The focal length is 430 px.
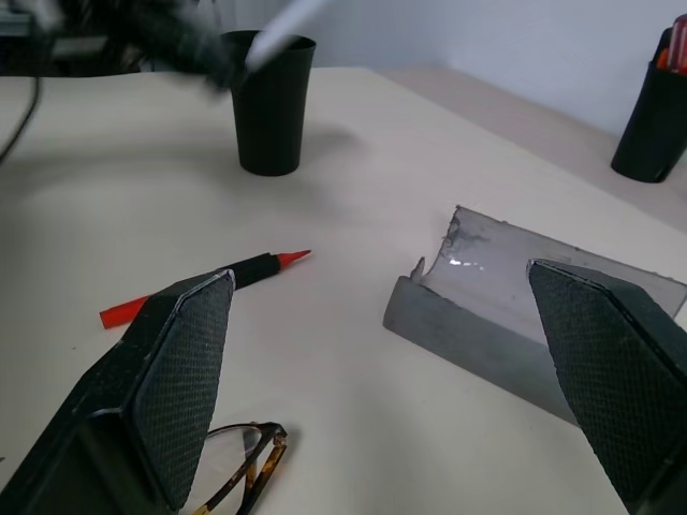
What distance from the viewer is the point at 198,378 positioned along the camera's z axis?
7.7 cm

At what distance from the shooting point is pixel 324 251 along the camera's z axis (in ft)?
1.032

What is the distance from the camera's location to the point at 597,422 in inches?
2.95

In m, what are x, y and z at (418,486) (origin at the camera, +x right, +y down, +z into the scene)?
(0.033, 0.100, 0.185)

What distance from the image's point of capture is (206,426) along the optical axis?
0.080 m

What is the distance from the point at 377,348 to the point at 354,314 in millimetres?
29

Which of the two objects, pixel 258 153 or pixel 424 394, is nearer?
pixel 424 394

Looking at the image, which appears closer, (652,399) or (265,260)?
(652,399)

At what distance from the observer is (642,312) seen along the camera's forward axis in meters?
0.069

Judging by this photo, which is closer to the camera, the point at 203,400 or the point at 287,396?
the point at 203,400

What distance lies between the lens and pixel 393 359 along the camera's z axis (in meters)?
0.241

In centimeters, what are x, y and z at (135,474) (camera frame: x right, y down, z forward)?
(-3.0, 3.1, 6.0)

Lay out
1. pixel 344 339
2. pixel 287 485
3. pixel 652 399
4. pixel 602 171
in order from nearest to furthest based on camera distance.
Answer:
pixel 652 399, pixel 287 485, pixel 344 339, pixel 602 171

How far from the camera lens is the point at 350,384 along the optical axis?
0.225m

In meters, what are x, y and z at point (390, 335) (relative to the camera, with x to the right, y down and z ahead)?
(0.029, 0.047, 0.256)

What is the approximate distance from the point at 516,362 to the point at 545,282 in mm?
144

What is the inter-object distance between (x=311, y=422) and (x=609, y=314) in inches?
6.40

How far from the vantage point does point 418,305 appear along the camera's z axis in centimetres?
23.7

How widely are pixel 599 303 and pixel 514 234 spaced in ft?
0.762

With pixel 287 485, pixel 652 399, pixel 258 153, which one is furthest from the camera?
pixel 258 153

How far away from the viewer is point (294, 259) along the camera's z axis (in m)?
0.296

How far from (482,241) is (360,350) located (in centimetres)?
12.6

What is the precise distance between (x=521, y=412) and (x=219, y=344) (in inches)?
7.39
